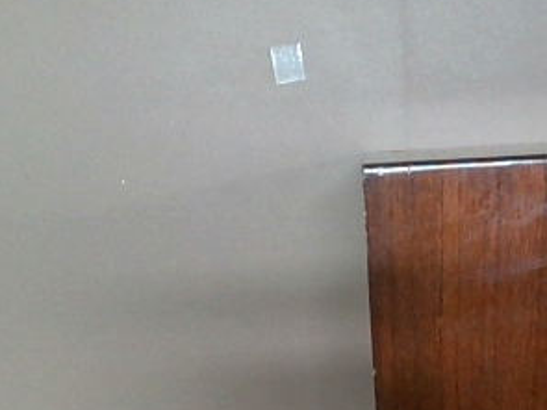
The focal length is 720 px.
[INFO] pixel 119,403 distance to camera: 24.6 inches
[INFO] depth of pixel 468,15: 22.0 inches
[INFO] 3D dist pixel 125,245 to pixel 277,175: 5.5 inches
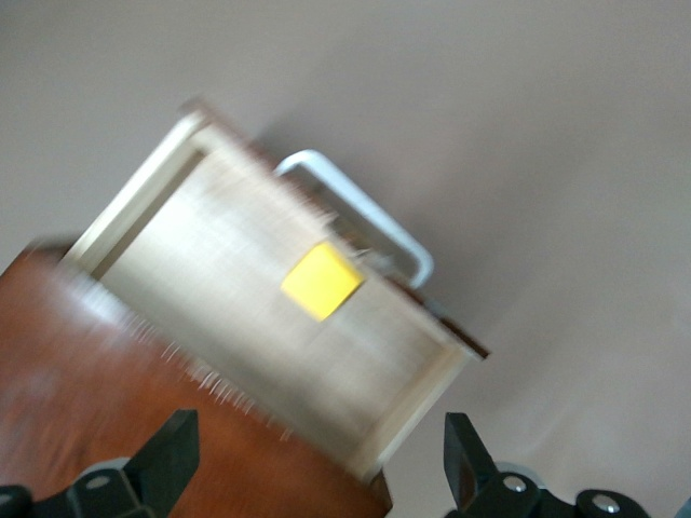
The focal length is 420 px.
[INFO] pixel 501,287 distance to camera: 21.9 inches
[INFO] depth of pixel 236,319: 15.8 inches
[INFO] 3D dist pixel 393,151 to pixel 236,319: 11.0 inches
